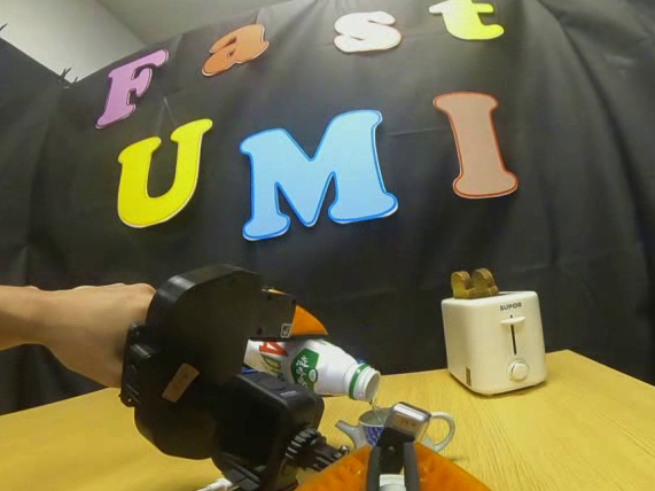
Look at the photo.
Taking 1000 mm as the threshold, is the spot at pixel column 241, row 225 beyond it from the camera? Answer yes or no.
No
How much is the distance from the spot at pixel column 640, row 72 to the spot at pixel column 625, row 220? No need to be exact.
435 mm
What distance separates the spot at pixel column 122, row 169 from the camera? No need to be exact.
901 mm
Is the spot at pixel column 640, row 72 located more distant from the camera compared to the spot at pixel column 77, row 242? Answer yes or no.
No
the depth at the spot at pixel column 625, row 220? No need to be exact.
559 mm
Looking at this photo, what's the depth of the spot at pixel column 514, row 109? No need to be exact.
775 mm
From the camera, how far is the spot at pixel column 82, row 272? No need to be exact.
857 mm
